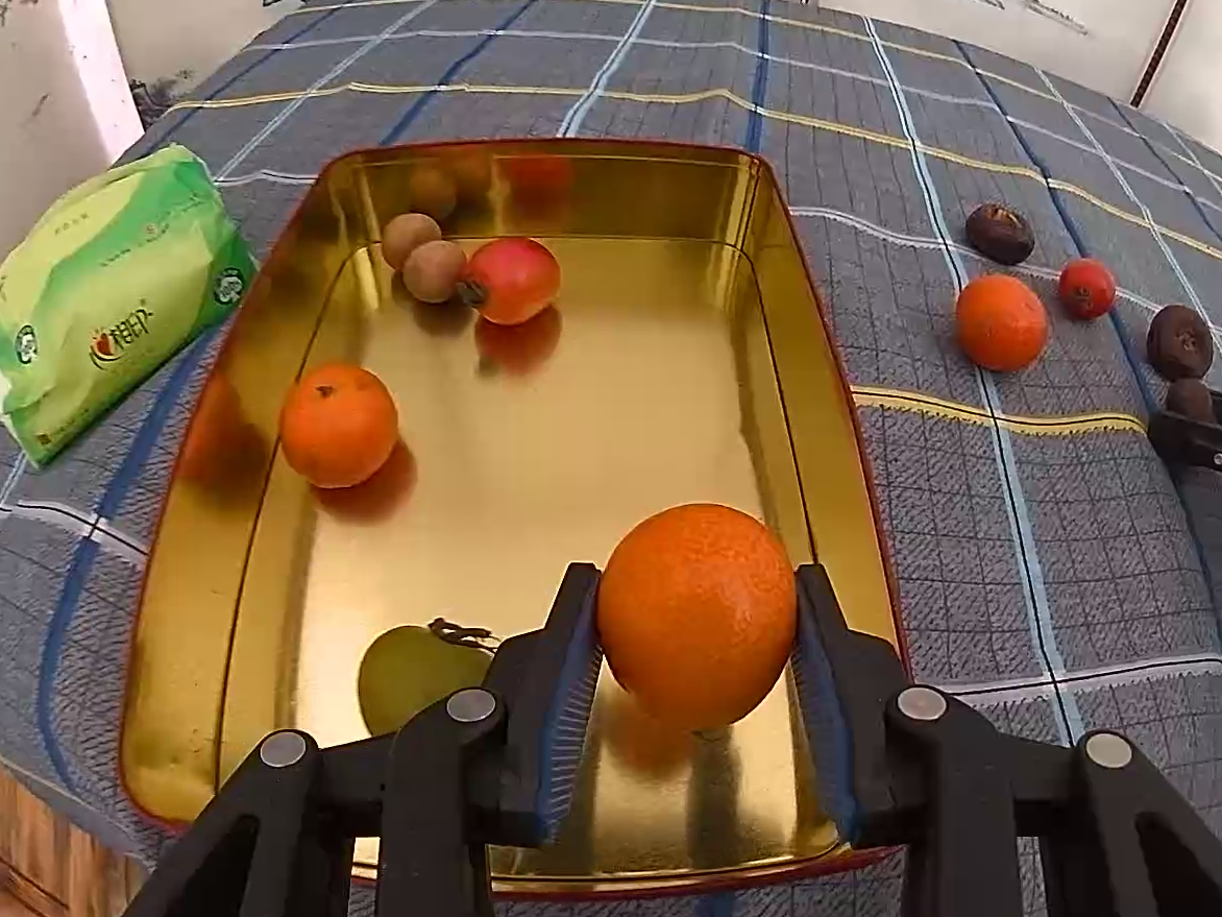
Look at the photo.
Trading the positions of the orange at [699, 587] and the red fruit at [513, 276], which of them, the red fruit at [513, 276] or the orange at [699, 587], moves to the right?
Answer:
the red fruit
On the horizontal interval spanning the centers of the red fruit at [513, 276] and the orange at [699, 587], which end, left or right, is the red fruit at [513, 276] at?
Answer:
left
If the lens is focused on the orange at [699, 587], should I tell the photographer to turn the focus farther or nearer to sharpen the red fruit at [513, 276]?
Answer:
farther
